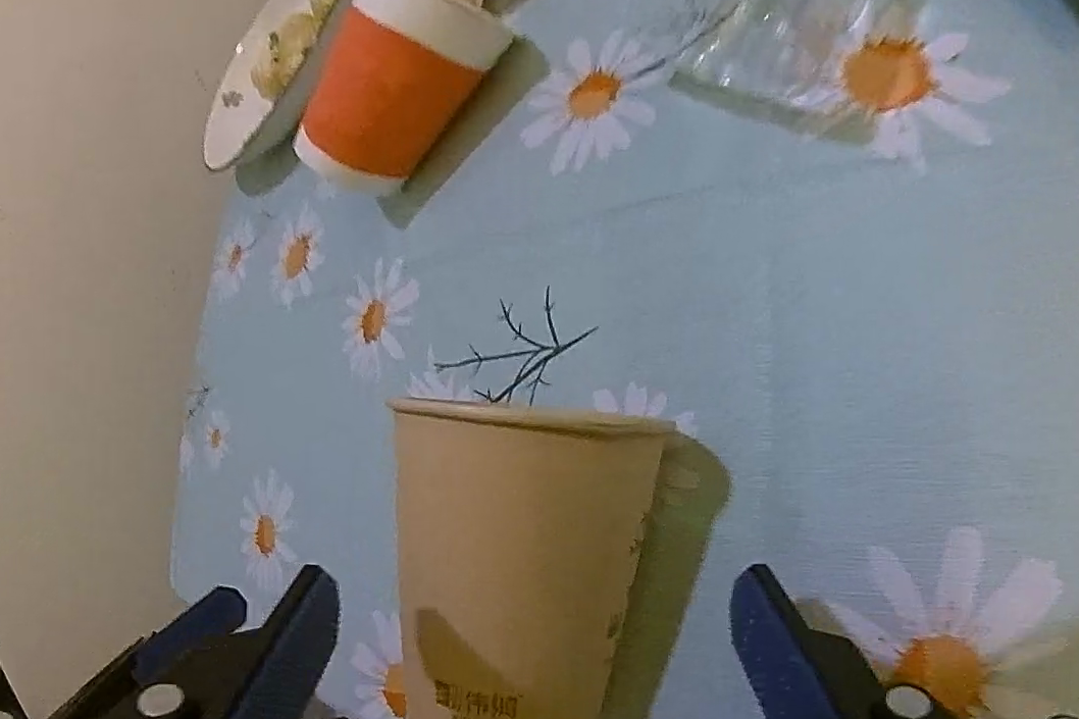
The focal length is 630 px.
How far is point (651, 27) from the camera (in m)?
0.19
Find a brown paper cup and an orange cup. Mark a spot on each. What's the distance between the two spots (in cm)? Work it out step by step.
Brown paper cup: pixel (521, 506), depth ≈ 12.6 cm
Orange cup: pixel (413, 50), depth ≈ 20.2 cm
Gap in the image plane ≈ 16.0 cm
Depth gap = 20.2 - 12.6 = 7.6 cm
Straight-line distance = sqrt(gap in the image plane^2 + depth gap^2) = sqrt(16.0^2 + 7.6^2) = 17.7 cm
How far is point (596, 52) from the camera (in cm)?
20.5
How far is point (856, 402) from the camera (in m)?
0.13
